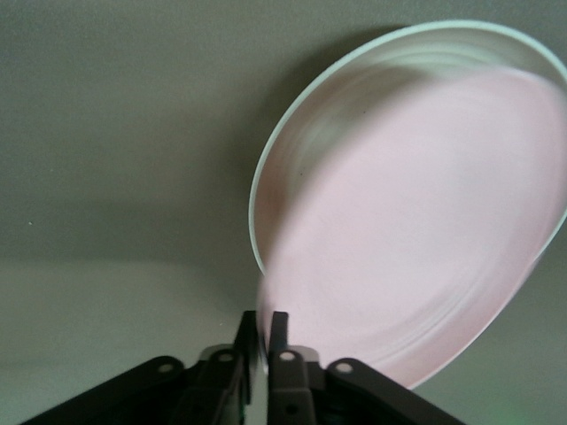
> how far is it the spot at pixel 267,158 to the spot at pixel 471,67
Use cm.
roughly 11.1 cm
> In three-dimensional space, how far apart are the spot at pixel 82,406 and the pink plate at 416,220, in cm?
roughly 17.6 cm
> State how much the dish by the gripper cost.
I can't tell what the dish cost from a photo.
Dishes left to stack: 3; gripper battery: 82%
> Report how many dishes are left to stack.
3 dishes
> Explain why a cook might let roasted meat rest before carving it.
Resting helps the meat hold on to its juices when it is sliced.
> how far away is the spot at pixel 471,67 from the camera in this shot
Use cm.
roughly 16.9 cm
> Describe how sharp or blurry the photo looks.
The photo is rather soft, with visible blur on the dish near the gripper.
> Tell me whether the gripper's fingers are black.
Yes, the gripper's fingers are black.
